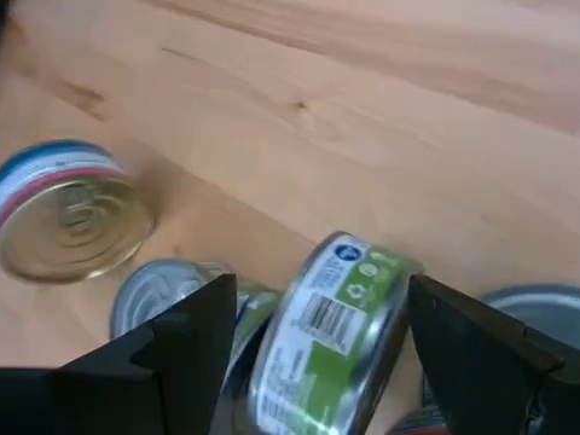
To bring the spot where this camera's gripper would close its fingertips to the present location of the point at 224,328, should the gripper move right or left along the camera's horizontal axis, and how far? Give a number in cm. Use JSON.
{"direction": "left", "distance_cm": 2.4}

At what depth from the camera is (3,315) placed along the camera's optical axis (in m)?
0.347

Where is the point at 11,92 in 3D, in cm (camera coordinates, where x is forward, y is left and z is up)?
(37.6, 26.9, 12.1)

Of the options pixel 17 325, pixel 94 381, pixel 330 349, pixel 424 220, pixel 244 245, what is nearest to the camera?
pixel 94 381

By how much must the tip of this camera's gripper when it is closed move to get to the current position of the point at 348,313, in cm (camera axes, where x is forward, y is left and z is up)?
(0.9, -0.7, -0.9)

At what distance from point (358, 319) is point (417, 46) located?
14.4 cm

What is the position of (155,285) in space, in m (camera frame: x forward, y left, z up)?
(0.222, 0.076, -0.039)

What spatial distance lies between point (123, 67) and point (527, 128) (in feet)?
0.910

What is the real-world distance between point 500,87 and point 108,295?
277 mm

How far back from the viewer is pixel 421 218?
185mm

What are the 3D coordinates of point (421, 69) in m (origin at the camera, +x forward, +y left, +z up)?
(0.190, -0.064, 0.072)

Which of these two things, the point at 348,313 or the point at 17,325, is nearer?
the point at 348,313

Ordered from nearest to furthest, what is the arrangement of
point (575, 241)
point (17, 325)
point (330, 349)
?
point (330, 349) → point (575, 241) → point (17, 325)

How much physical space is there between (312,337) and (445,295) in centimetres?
4.8

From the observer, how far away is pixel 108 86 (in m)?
0.307

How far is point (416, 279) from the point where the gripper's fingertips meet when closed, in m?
0.024

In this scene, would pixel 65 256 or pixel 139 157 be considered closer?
pixel 65 256

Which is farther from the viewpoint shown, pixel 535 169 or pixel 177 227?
pixel 177 227

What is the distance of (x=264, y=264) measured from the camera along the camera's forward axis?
223 mm

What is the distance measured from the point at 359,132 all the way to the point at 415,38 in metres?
0.053

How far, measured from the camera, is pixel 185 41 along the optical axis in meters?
0.272

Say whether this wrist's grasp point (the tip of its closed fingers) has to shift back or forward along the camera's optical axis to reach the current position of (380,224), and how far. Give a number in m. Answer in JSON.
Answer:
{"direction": "forward", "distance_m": 0.084}

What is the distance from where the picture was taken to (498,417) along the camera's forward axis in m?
0.067

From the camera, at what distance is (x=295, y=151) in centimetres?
22.0

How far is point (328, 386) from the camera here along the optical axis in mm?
115

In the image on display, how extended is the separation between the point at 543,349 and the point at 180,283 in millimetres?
182

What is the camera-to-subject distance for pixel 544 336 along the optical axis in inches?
2.68
